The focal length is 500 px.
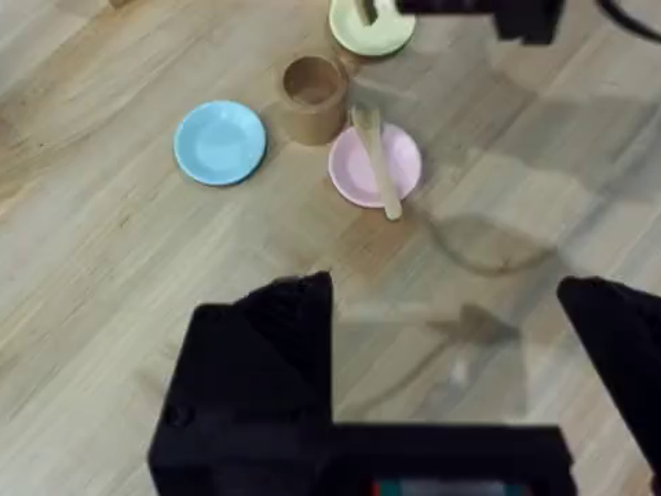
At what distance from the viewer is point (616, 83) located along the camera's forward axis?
460 millimetres

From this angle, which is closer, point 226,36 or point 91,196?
point 91,196

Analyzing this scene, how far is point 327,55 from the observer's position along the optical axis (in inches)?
15.94

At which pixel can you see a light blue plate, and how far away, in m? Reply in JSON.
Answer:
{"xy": [221, 142], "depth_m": 0.445}

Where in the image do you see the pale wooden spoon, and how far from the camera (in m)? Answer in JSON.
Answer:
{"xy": [380, 168], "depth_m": 0.426}

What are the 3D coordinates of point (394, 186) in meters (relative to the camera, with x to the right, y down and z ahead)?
(0.055, -0.052, 0.428)

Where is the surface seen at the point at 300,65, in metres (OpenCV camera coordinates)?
(-0.024, -0.148, 0.409)

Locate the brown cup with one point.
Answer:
(314,95)

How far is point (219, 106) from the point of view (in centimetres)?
44.6

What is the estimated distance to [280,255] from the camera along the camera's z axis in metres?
0.42

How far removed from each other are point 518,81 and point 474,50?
0.05 m

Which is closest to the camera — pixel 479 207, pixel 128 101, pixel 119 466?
pixel 119 466

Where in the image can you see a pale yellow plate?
(369, 32)

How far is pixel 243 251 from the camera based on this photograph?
424 millimetres

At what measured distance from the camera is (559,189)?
435 mm

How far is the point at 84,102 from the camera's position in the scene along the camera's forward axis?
461mm

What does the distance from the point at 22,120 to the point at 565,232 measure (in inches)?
19.31

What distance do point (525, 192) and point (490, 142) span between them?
0.176ft

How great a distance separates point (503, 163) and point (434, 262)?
110 mm

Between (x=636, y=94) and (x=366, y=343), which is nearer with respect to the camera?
(x=366, y=343)

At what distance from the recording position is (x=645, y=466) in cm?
38.0

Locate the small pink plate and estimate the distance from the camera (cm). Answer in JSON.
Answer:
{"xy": [351, 168], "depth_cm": 43.7}
